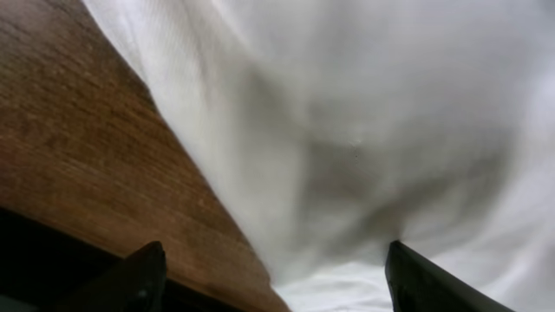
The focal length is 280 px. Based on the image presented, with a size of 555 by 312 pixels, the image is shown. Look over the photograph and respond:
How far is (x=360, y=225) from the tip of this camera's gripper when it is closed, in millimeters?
33

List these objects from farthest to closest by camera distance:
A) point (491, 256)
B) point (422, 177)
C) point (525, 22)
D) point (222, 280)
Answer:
point (222, 280)
point (491, 256)
point (422, 177)
point (525, 22)

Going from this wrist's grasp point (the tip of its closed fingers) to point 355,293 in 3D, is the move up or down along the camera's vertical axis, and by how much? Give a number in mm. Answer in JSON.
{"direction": "down", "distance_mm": 27}

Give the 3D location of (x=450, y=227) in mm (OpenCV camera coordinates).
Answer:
(62, 25, 100)

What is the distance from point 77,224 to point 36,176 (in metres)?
0.027

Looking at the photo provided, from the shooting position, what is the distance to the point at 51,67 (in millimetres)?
72

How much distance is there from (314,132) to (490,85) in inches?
1.76

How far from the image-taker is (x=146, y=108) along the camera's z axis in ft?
0.257

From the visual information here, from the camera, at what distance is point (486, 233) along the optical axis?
0.333ft

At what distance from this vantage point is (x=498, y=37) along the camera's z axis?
0.062 meters

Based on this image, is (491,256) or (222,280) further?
(222,280)

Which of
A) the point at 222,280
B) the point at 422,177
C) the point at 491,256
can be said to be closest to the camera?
the point at 422,177

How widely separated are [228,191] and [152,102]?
0.123 feet

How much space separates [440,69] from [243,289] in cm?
12.5

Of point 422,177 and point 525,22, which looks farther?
point 422,177

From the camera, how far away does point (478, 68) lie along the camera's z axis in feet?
0.217

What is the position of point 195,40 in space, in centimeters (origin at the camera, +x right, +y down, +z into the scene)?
(-1.9, -2.7, 6.6)

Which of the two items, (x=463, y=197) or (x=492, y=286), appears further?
(x=492, y=286)

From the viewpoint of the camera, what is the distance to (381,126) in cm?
7.7

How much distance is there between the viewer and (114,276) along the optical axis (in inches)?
2.72

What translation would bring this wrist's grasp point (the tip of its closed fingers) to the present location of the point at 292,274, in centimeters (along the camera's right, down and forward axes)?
(0.7, 1.8, 2.7)

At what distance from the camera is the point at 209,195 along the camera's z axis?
0.098m

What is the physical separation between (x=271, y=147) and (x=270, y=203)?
24 millimetres

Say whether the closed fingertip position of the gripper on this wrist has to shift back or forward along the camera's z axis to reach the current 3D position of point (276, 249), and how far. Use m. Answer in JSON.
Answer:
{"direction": "forward", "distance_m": 0.019}

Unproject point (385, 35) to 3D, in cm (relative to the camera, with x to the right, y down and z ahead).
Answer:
(2.4, -2.7, 6.3)

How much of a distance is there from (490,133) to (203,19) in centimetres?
8.0

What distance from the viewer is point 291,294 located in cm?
13.1
